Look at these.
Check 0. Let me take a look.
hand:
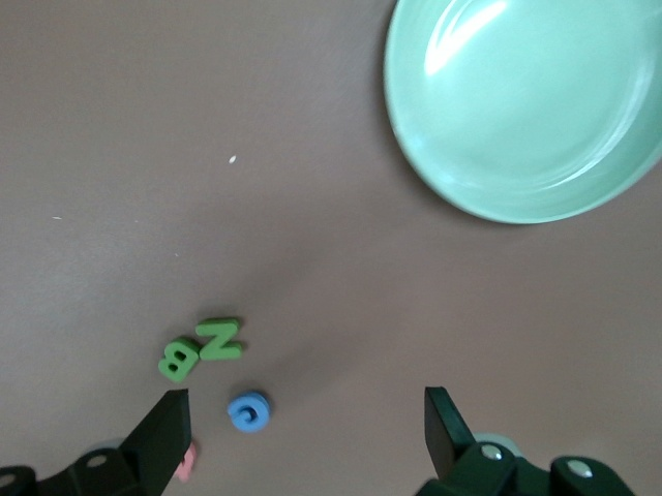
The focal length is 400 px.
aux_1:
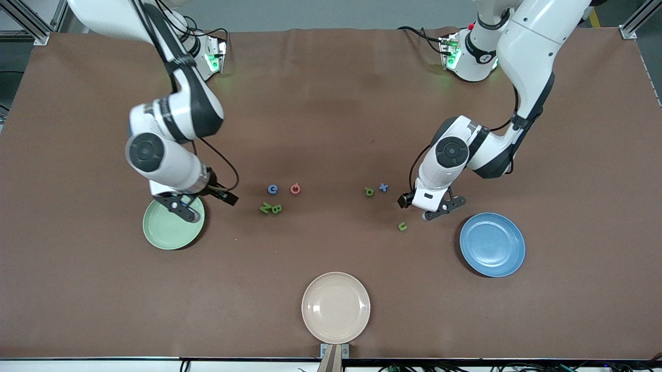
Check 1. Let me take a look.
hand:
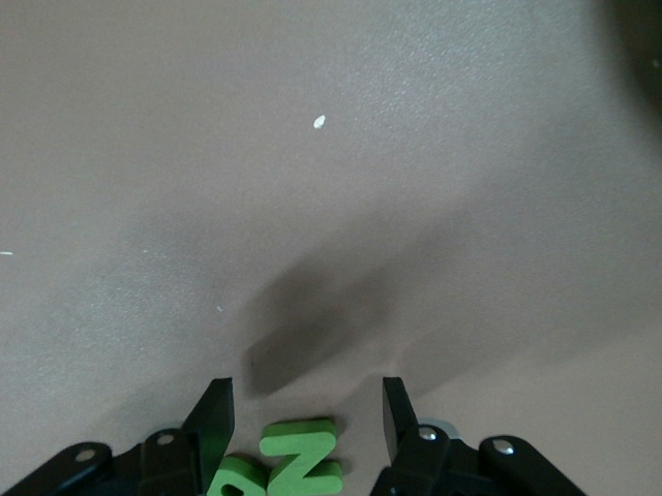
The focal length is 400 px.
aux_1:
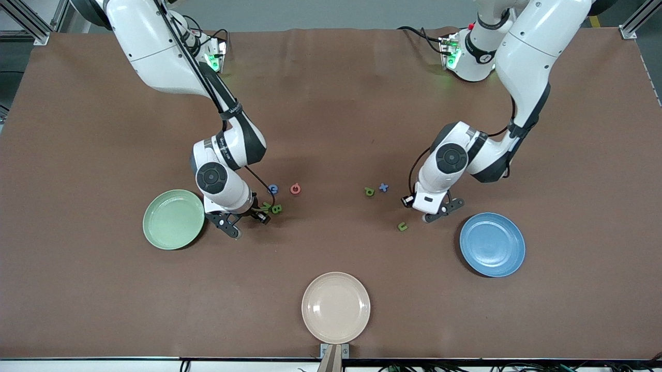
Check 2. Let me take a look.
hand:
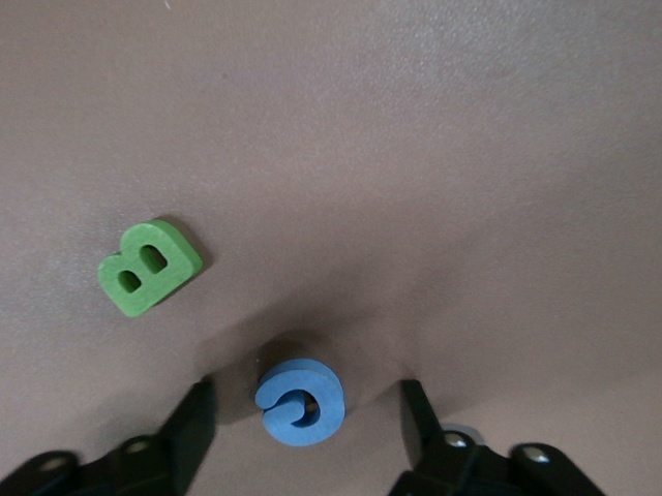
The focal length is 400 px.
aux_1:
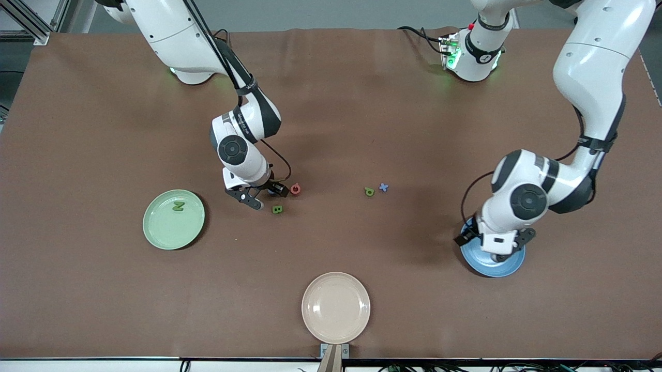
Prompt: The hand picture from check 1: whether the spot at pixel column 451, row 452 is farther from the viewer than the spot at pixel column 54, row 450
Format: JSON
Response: {"estimate": false}

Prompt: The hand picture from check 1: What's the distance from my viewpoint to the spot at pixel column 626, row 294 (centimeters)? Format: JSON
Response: {"estimate_cm": 15.6}

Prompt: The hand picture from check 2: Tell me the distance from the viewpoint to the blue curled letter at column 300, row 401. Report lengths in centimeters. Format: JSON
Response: {"estimate_cm": 14.8}

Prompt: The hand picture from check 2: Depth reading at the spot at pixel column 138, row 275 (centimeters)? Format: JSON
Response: {"estimate_cm": 13.5}

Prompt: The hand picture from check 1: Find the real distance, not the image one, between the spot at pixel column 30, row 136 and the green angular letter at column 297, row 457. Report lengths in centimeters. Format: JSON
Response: {"estimate_cm": 16.5}

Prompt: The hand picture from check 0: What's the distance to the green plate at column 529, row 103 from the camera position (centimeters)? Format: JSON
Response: {"estimate_cm": 27.5}

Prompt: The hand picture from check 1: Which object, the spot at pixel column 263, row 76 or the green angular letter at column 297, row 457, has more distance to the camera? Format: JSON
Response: {"estimate": "green angular letter at column 297, row 457"}

